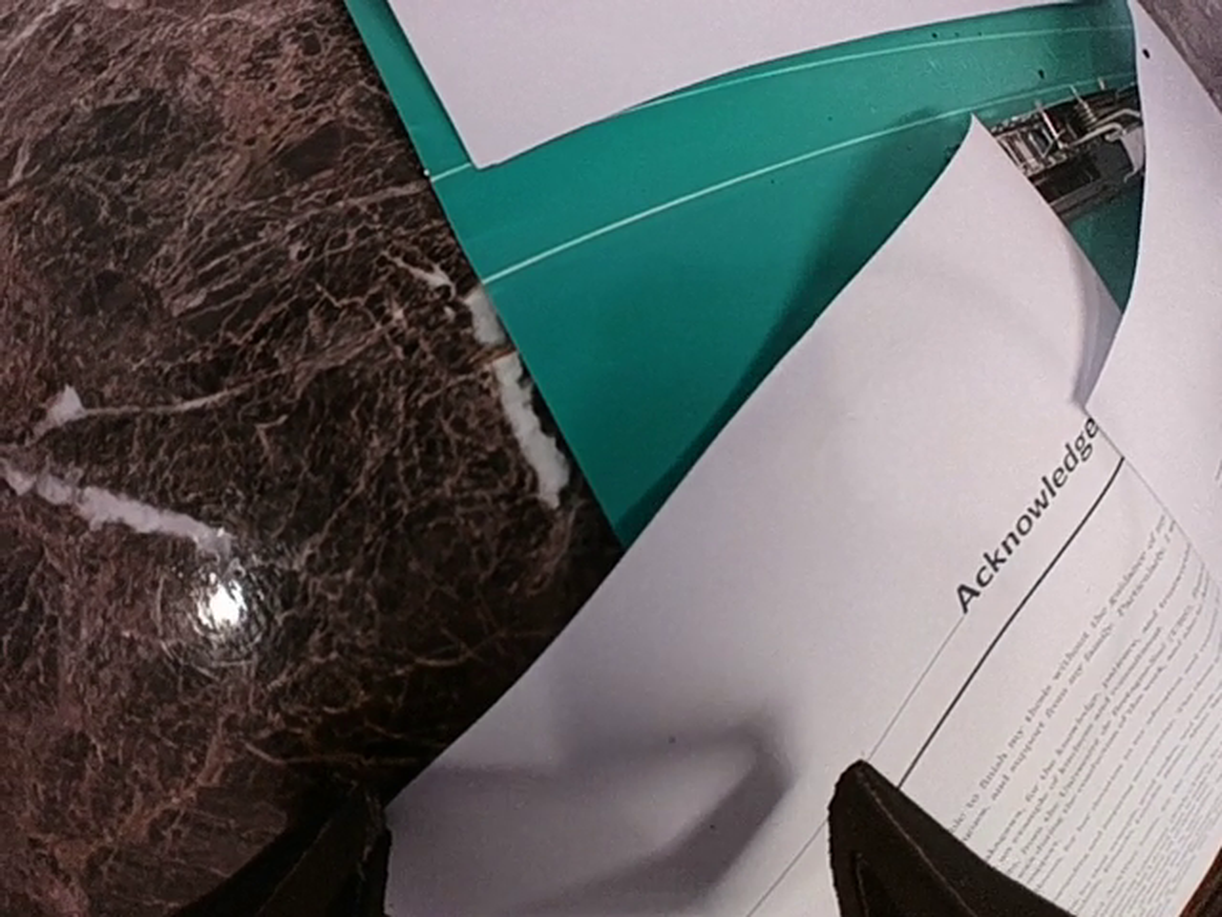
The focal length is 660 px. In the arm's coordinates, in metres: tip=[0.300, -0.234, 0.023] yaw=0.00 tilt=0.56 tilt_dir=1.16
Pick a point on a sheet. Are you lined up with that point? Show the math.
Sheet: pixel (524, 71)
Spot straight below the gripper: (595, 785)
Gap right in the picture: about -0.011 m
Gap up in the picture: about 0.127 m
Picture right, in the arm's axes = (cos(yaw), sin(yaw)) = (cos(0.00), sin(0.00)) = (1.000, 0.000)
Picture up, in the arm's axes = (-sin(yaw), cos(yaw)) = (0.000, 1.000)
Move = gap right * picture right + gap up * picture up = -0.011 * (1.000, 0.000) + 0.127 * (0.000, 1.000) = (-0.011, 0.127) m
New position = tip + move = (0.300, -0.234) + (-0.011, 0.127) = (0.289, -0.107) m
Length of the move = sqrt((-0.011)^2 + 0.127^2) = 0.127 m
Lined up (within 0.02 m)? 0.127 >= 0.02, so no
